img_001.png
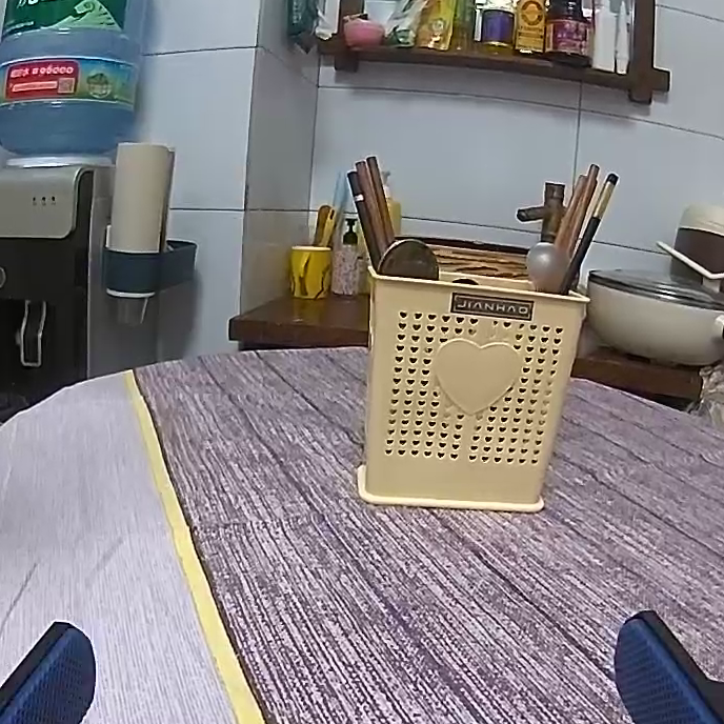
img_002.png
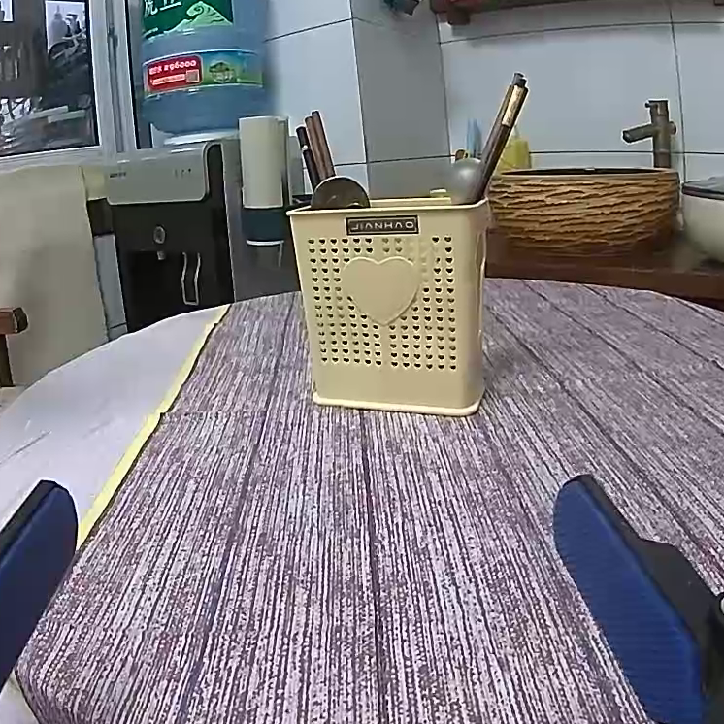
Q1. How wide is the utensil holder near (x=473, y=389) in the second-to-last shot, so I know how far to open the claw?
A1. 132mm

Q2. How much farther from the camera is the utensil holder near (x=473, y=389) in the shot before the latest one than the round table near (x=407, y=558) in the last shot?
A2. 135mm

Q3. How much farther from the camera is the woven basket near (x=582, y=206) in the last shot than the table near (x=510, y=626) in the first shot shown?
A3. 583mm

